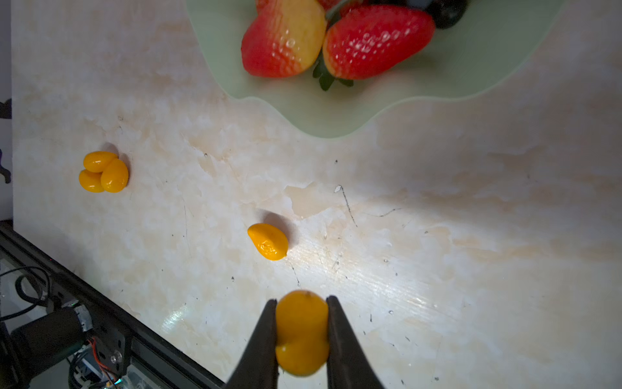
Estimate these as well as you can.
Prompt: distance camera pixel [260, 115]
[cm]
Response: 20.3

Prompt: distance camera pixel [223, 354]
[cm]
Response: 24.4

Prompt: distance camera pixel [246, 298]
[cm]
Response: 22.6

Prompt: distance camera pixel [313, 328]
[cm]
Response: 7.5

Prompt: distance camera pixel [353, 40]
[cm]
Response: 11.1

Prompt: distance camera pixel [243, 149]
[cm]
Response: 21.3

